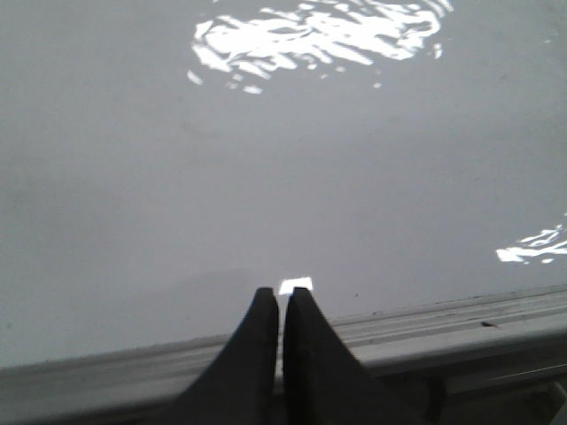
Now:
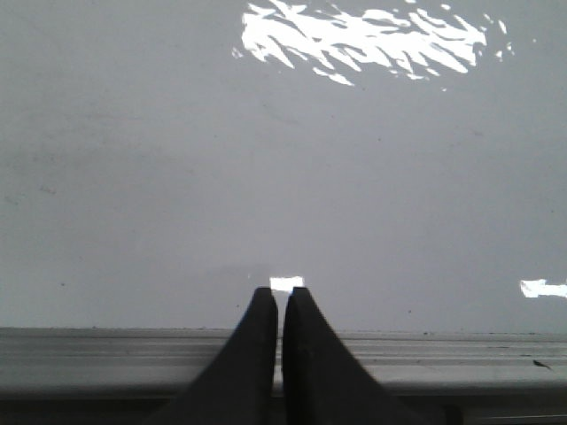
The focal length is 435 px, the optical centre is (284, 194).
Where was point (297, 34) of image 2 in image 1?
[205, 48]
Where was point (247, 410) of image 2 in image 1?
on the gripper
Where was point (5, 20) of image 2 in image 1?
out of view
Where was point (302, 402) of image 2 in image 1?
on the gripper
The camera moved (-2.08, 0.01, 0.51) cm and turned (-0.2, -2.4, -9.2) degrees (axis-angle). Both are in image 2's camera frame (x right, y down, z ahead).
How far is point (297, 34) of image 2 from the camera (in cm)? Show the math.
In image 1: (205, 48)
Lens distortion: small
Without the rotation = (205, 48) rotated by (0.2, 2.4, 9.2) degrees = (248, 38)
Disparity in x = 248 − 297 = -49 px
Pixels from centre = 248 − 284 = -36 px
Depth = (focal length × move right − pixels from centre × move ahead) ÷ disparity = (435 × (-2.08) − (-36) × 0.51) ÷ (-49) = (-904.8 − (-18.36)) ÷ (-49) = -886.44 ÷ (-49) = 18.1 cm
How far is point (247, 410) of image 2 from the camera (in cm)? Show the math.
In image 1: it moves with the camera, so can't triangulate
Depth ≈ 6.4 cm
